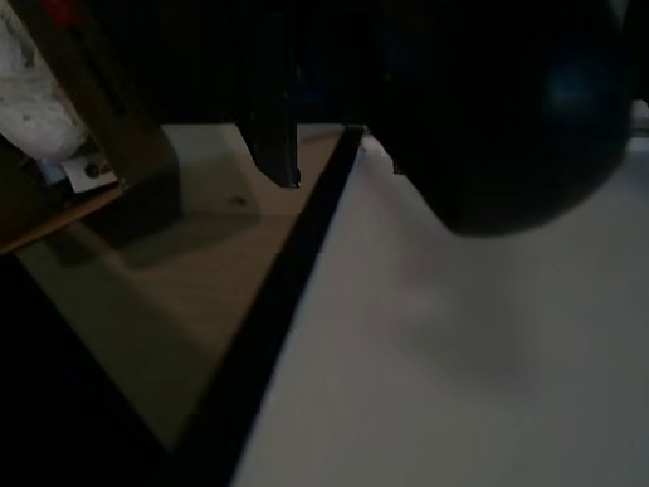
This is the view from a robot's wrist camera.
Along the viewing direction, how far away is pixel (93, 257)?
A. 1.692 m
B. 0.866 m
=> B
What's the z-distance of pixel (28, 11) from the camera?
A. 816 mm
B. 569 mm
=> B
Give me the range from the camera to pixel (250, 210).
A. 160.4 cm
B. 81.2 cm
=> B
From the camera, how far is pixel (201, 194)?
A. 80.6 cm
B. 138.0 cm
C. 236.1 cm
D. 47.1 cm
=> A
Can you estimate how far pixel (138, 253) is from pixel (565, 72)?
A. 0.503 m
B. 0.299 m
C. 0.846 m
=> C
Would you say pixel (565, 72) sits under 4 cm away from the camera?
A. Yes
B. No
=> B
